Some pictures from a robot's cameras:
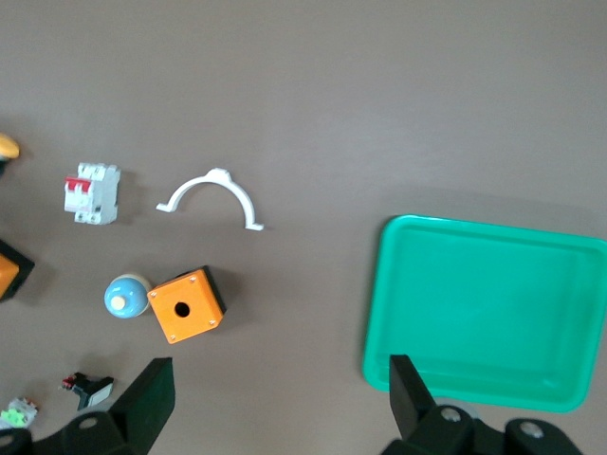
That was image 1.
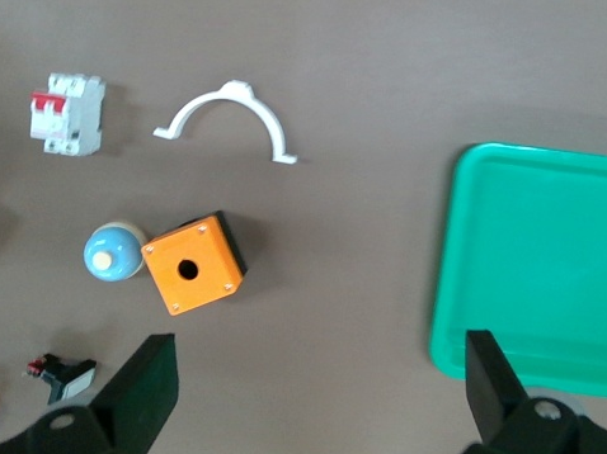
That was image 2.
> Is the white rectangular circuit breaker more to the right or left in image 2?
Left.
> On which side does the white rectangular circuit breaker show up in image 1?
Left.
